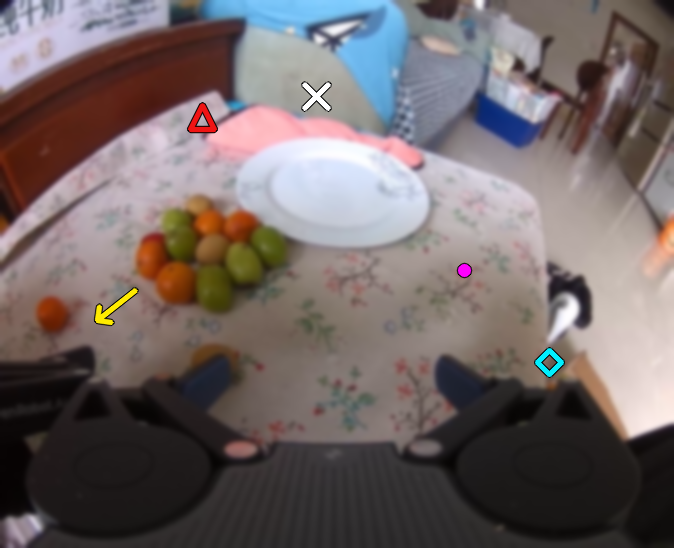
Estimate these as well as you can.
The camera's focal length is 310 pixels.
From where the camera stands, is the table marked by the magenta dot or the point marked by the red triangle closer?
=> The table marked by the magenta dot
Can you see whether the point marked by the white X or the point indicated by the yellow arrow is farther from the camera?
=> The point marked by the white X
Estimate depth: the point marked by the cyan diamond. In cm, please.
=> Around 60.7 centimetres
